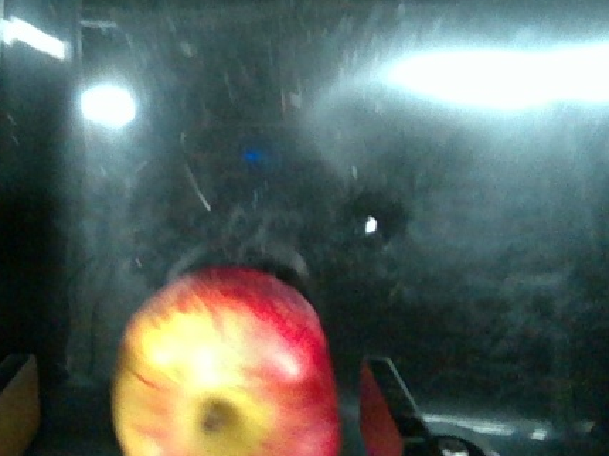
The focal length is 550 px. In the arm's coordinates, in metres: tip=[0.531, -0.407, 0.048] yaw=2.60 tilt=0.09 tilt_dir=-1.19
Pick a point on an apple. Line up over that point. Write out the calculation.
Apple: at (225, 390)
Going straight down, the gripper lands at: (199, 390)
Error right in the picture ≈ 0.010 m
Error up in the picture ≈ 0.007 m
Picture right, in the arm's axes = (cos(yaw), sin(yaw)) = (cos(2.60), sin(2.60)) = (-0.857, 0.516)
Picture up, in the arm's axes = (-sin(yaw), cos(yaw)) = (-0.516, -0.857)
Move = error right × picture right + error up × picture up = 0.010 × (-0.857, 0.516) + 0.007 × (-0.516, -0.857) = (-0.012, -0.001) m
Goal = tip + move = (0.531, -0.407) + (-0.012, -0.001) = (0.519, -0.408) m
Length of the move = √((-0.012)² + (-0.001)²) = 0.012 m
Lined up already (within 0.02 m)? 0.012 < 0.02, so yes
